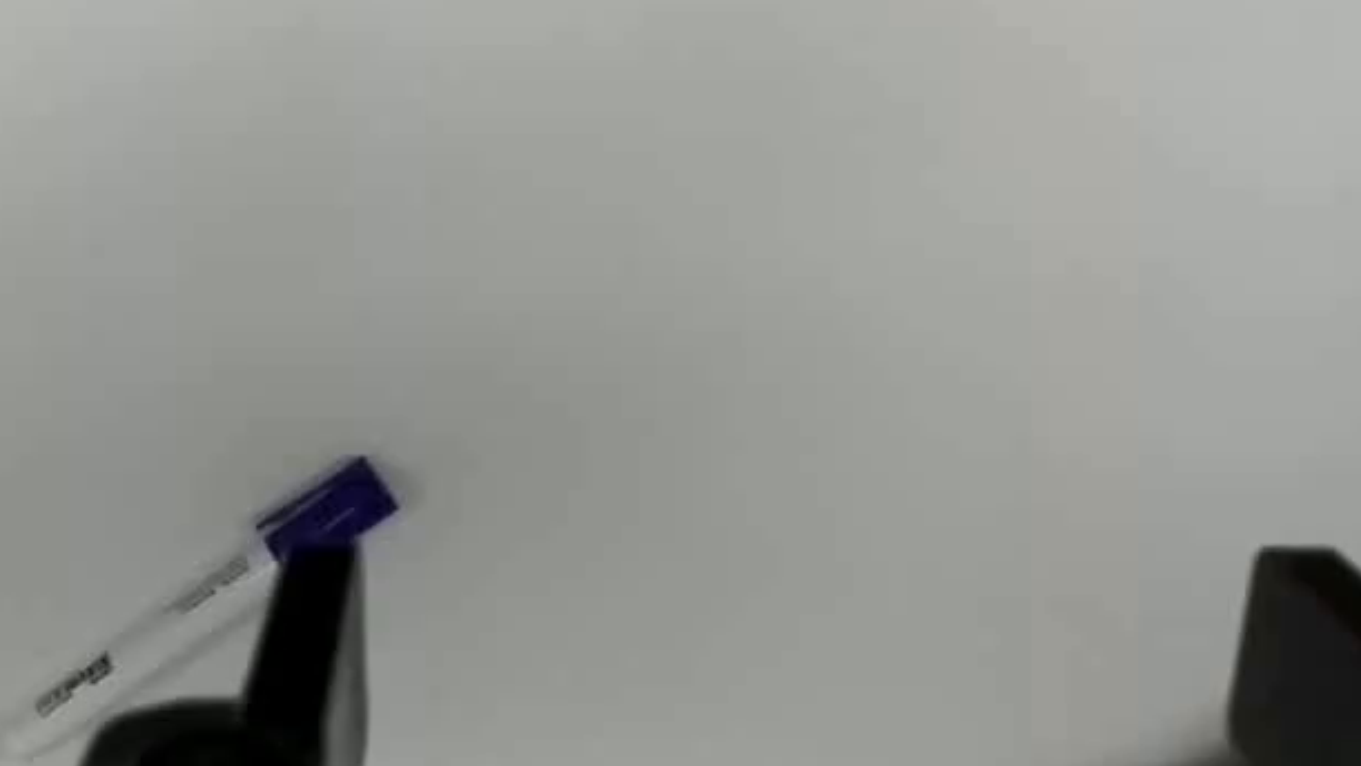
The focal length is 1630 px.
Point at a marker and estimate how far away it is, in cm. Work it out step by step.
Location: (344, 504)
Endpoints: (5, 742), (380, 477)
Span in the image = sqrt((380 - 5)^2 + (742 - 477)^2) = 459 px
True span: about 13.5 cm
Distance = focal length * true span / span in the image = 1630 * 13.5 / 459 = 47.9 cm
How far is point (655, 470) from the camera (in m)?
0.501
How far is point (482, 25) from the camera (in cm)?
45.7
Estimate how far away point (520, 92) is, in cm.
46.4
